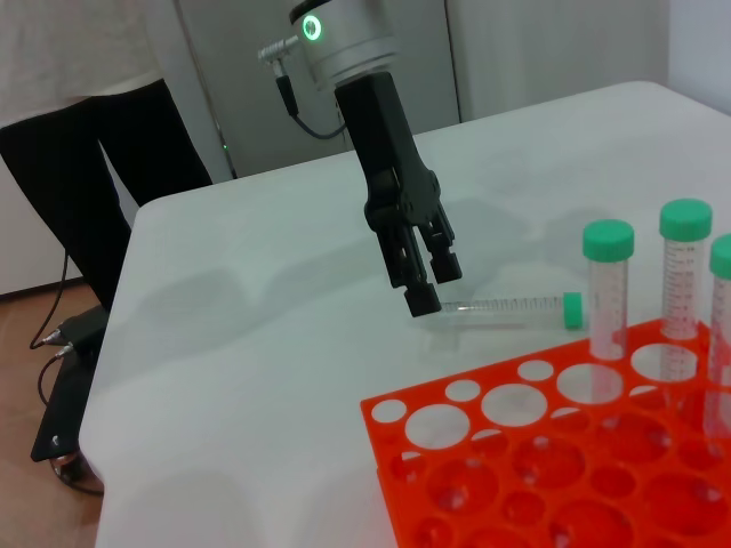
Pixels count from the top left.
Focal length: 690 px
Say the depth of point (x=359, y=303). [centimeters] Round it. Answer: About 49 centimeters
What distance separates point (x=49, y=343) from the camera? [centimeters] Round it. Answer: About 194 centimeters
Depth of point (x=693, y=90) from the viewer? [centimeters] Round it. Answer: About 74 centimeters
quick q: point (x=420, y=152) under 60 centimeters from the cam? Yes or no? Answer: No
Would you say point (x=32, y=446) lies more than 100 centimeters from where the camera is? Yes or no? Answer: Yes
